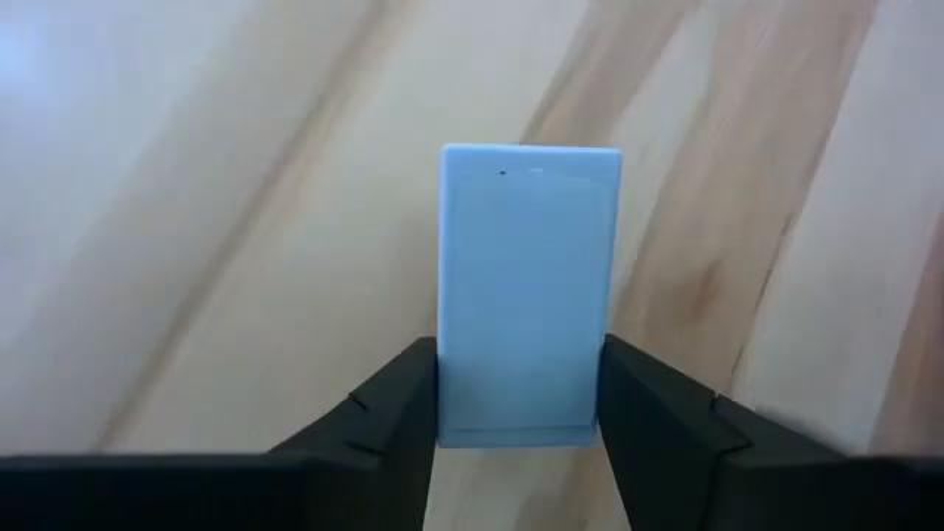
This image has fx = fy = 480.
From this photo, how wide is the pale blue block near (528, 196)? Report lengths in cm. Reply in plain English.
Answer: Something like 3.2 cm.
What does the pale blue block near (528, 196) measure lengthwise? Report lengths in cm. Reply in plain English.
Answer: It comes to about 5.8 cm.
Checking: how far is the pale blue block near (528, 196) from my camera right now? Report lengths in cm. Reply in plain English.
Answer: Looks like 8.6 cm.
